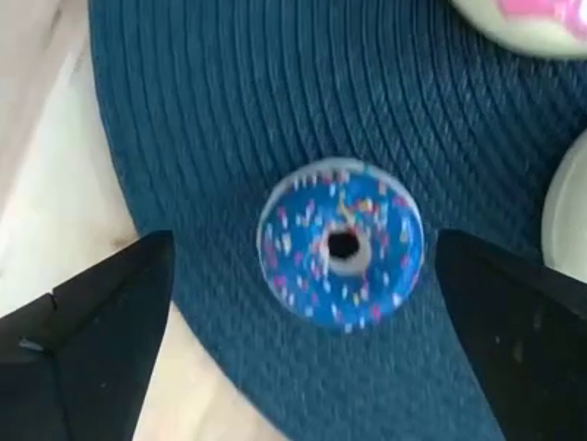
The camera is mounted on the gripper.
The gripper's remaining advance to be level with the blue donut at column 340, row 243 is 1.2 in.
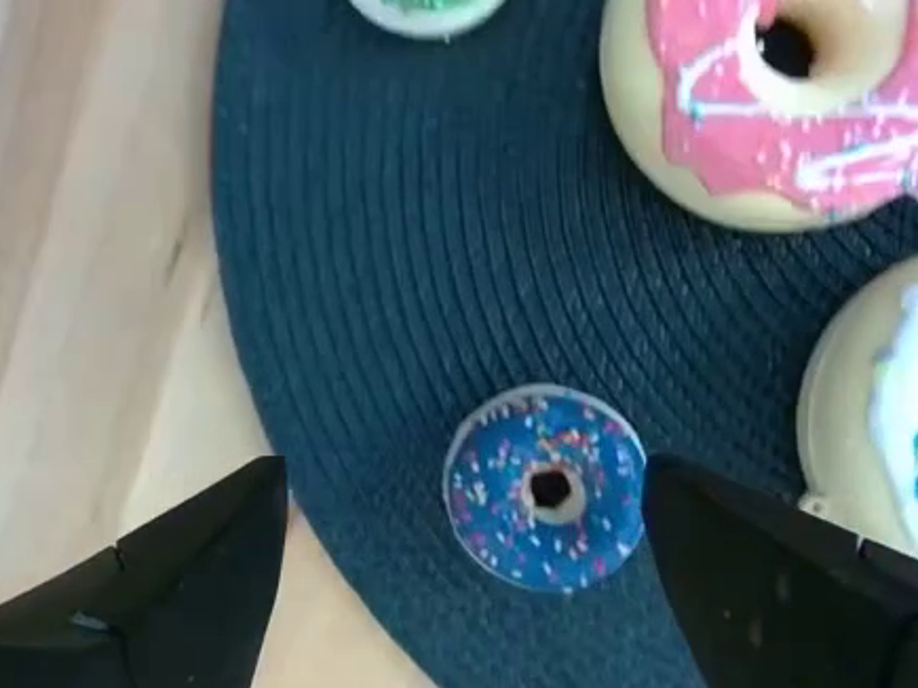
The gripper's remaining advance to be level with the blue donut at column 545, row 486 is 2.2 in.
